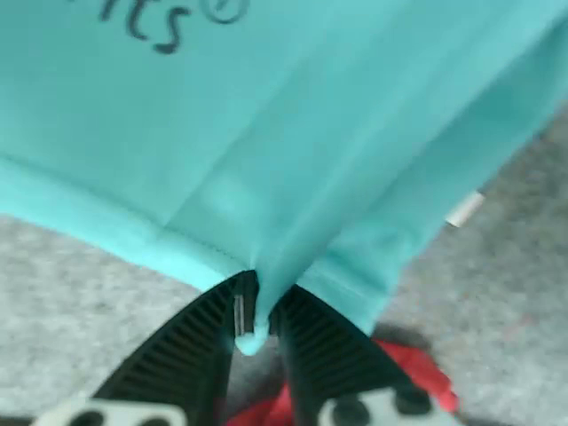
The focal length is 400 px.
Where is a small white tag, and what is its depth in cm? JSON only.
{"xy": [463, 210], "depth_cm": 13.9}
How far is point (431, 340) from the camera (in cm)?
16.6
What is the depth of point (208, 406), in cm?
8.3
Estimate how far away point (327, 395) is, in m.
0.082
